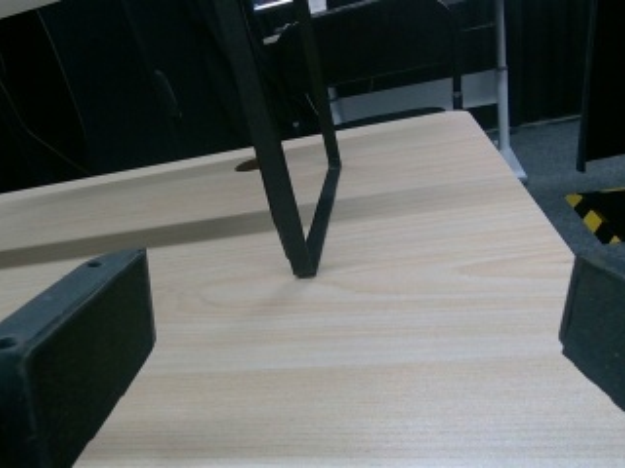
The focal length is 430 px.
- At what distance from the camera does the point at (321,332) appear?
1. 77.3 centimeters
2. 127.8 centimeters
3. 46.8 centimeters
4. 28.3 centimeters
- 4
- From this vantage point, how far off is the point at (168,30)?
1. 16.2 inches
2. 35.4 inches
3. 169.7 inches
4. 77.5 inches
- 4
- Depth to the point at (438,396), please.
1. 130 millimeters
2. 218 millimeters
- 2
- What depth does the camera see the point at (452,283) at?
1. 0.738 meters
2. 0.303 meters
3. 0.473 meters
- 2
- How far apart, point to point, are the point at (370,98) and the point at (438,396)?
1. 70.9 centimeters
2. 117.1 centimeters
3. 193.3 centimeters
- 3
